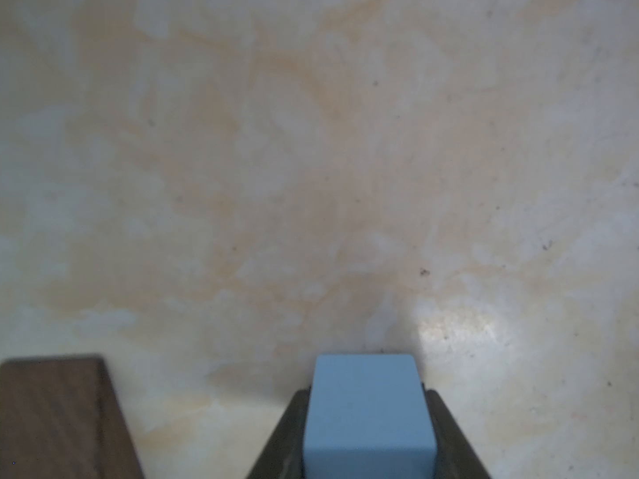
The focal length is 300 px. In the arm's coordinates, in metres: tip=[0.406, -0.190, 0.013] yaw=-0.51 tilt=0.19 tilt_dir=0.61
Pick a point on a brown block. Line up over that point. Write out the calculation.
Brown block: pixel (61, 428)
Spot straight below the gripper: (358, 398)
Offset right in the picture ≈ -0.083 m
Offset up in the picture ≈ 0.004 m
Picture right, in the arm's axes = (cos(yaw), sin(yaw)) = (cos(-0.51), sin(-0.51)) = (0.873, -0.488)
Picture up, in the arm's axes = (-sin(yaw), cos(yaw)) = (0.488, 0.873)
Move = offset right × picture right + offset up × picture up = -0.083 × (0.873, -0.488) + 0.004 × (0.488, 0.873) = (-0.071, 0.044) m
New position = tip + move = (0.406, -0.190) + (-0.071, 0.044) = (0.335, -0.146) m
Distance to move = √((-0.071)² + 0.044²) = 0.084 m
Lined up before the move (within 0.02 m)? 0.084 ≥ 0.02, so no
